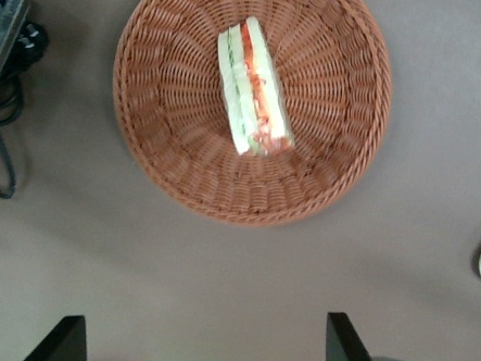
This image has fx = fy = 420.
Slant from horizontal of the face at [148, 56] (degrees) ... 59
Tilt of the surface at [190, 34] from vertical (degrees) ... 89
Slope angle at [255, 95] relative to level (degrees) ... 40
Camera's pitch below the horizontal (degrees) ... 69
